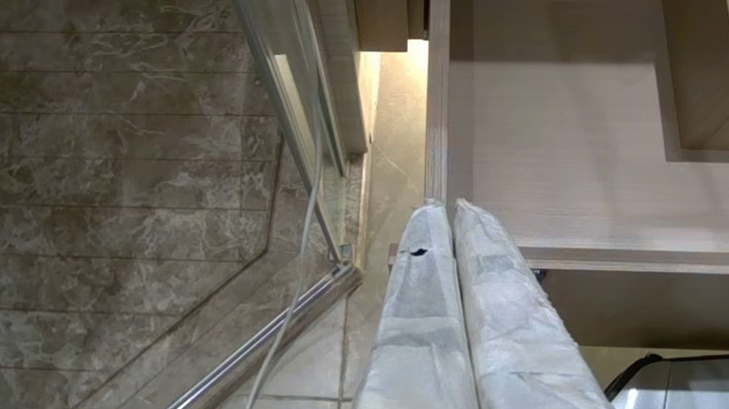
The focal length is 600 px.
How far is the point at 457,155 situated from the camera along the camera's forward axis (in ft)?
1.907

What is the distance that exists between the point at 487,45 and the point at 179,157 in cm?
46.4

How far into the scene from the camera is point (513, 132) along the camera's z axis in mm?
585

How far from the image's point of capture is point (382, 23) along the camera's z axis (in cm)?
65.6

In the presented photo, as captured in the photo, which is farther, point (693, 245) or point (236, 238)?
point (236, 238)

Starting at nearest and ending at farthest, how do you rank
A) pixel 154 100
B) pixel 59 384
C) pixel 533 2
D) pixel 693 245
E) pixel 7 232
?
pixel 693 245
pixel 533 2
pixel 59 384
pixel 7 232
pixel 154 100

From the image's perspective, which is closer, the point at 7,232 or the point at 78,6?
the point at 7,232

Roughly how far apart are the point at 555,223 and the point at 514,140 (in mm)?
93

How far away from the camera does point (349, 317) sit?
2.494 ft

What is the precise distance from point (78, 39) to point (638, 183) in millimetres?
834

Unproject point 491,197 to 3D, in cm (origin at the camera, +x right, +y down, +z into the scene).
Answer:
(11.8, -0.7, 56.0)

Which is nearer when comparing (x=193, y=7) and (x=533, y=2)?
(x=533, y=2)

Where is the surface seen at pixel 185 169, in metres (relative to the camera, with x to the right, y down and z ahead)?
(-0.250, -0.048, 0.853)

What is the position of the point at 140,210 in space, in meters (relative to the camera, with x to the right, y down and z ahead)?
(-0.303, 0.008, 0.825)

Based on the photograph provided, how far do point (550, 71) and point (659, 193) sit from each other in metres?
0.163

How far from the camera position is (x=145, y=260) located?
790 millimetres

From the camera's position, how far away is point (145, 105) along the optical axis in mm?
901

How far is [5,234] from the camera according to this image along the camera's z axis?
812 mm

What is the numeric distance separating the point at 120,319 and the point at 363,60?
438 millimetres

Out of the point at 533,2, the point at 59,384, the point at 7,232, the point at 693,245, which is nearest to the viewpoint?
the point at 693,245

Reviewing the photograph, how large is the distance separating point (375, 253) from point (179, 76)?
40.4 cm

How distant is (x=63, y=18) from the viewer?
973mm

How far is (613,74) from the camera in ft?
1.969
